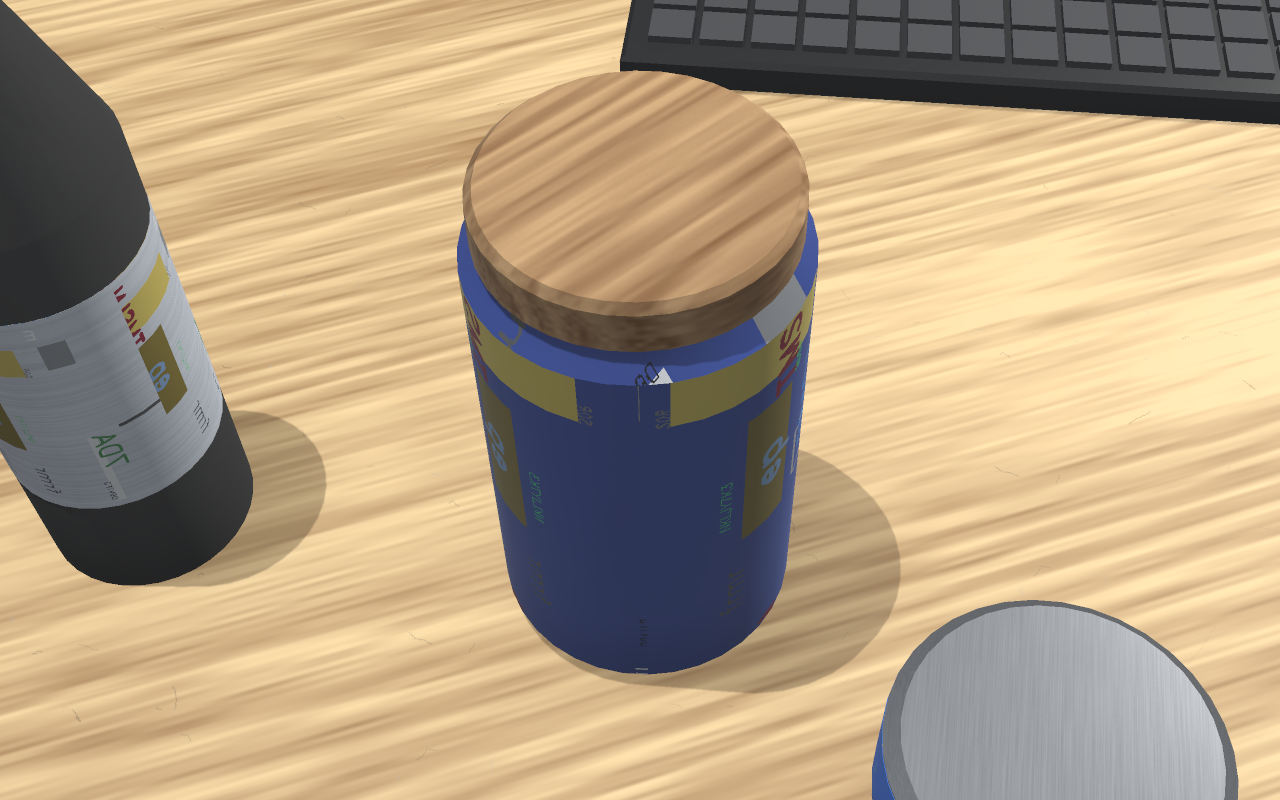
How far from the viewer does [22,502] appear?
461 millimetres

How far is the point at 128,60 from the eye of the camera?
0.587 meters

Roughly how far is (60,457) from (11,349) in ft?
0.142

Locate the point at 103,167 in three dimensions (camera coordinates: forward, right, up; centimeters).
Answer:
(34.5, -12.1, 5.3)

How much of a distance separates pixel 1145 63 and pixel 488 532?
0.294 m

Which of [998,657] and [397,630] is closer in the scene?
[998,657]

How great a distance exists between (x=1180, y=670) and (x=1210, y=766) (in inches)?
1.01

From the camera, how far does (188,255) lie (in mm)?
522

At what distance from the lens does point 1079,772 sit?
364mm

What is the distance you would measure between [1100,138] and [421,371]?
0.846ft

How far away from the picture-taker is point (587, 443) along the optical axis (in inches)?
13.14

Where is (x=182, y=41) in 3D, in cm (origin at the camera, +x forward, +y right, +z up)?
(59.3, -17.8, 13.9)

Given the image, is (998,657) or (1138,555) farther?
(1138,555)

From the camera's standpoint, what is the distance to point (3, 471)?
46.8cm

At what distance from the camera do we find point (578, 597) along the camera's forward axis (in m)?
0.390

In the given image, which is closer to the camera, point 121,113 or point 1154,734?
point 1154,734

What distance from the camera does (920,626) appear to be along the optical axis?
428 millimetres

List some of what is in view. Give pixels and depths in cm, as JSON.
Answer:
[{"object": "jar", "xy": [640, 359], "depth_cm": 31.4}]
